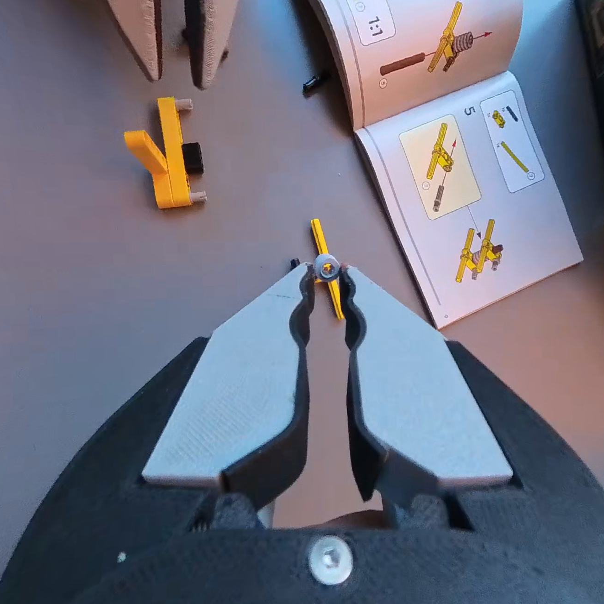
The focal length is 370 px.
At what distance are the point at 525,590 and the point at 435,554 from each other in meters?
0.011

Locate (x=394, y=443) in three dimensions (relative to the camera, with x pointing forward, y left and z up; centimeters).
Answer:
(6.8, -1.8, -2.7)

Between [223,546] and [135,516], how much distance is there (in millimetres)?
17

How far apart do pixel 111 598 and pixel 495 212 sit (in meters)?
0.229

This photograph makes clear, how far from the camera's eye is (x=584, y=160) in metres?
0.215

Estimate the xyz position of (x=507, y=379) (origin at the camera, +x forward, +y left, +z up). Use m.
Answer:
(0.211, -0.123, -0.046)

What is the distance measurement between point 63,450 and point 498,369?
0.780 ft

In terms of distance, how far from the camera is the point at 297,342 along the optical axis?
0.095m

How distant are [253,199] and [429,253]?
0.102 meters

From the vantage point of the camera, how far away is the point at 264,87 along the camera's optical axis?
0.673ft

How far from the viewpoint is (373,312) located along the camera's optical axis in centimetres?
10.5

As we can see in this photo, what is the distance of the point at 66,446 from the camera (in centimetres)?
19.7

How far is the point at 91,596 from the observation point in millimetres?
48

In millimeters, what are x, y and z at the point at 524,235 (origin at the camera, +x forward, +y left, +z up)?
(210, -132, 39)

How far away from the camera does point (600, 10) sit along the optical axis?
0.198 meters

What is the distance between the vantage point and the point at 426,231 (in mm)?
206

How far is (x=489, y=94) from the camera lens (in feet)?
0.678
